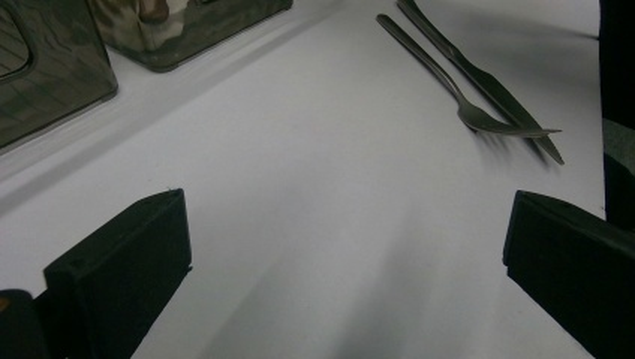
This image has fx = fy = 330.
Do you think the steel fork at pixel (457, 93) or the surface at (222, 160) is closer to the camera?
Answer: the surface at (222, 160)
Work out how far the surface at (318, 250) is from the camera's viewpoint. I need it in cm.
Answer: 14.2 cm
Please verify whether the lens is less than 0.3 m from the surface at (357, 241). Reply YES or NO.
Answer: YES
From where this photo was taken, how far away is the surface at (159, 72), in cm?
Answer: 20.2 cm
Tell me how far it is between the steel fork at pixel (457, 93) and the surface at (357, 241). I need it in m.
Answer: 0.144 m
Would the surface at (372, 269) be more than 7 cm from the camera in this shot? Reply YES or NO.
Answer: YES
